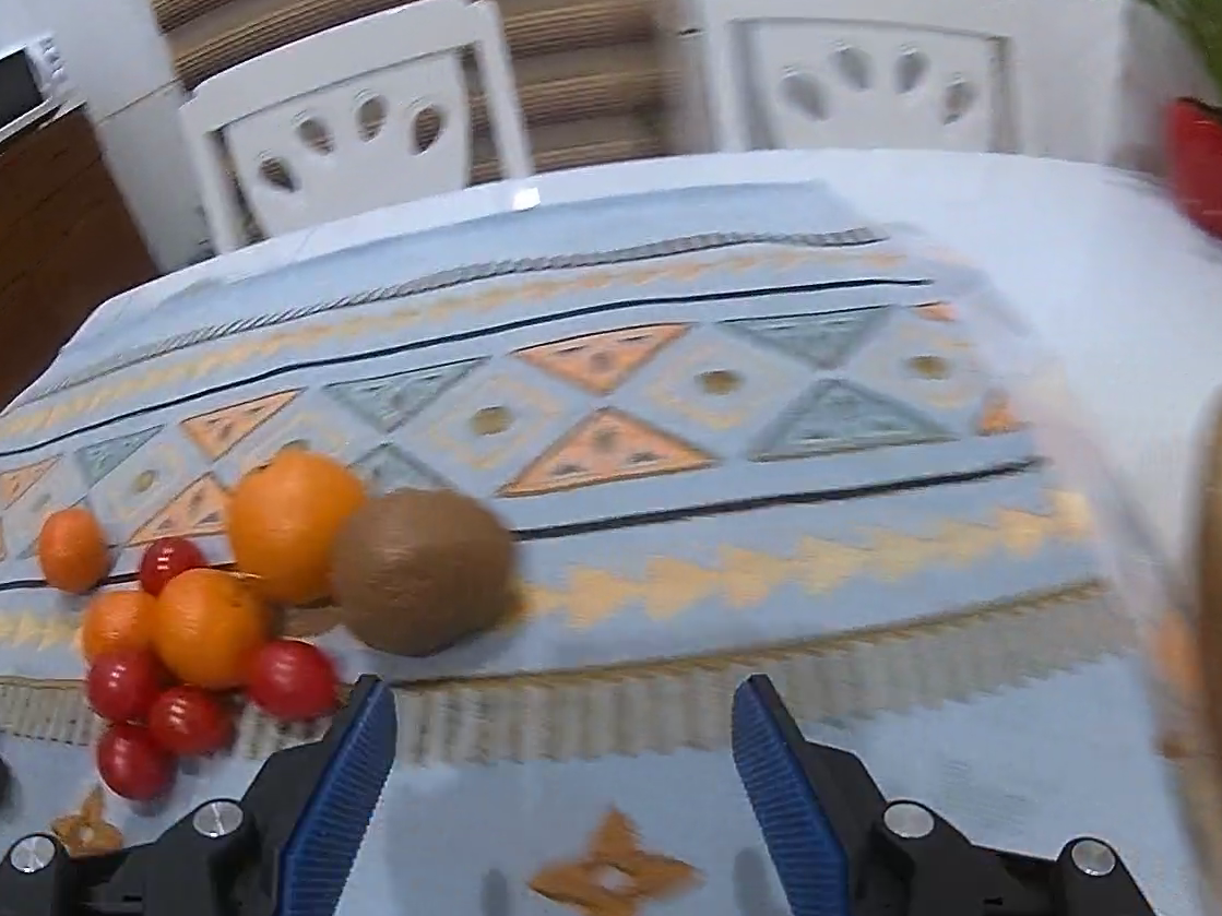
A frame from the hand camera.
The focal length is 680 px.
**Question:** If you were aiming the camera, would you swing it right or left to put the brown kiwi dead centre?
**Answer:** left

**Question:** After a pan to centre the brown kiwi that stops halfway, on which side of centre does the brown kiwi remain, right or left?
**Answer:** left

